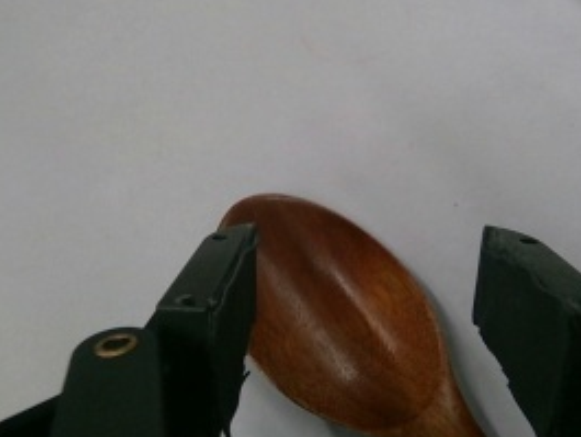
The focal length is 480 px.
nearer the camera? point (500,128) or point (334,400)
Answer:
Point (334,400).
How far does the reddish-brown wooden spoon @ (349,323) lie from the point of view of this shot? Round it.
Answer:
0.10 m.
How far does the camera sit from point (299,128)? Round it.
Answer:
0.15 m.
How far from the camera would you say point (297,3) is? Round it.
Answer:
0.18 m.
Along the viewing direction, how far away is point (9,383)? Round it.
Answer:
0.13 m.
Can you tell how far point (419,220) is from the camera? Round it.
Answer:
0.13 m.
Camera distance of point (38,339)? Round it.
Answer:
0.14 m.
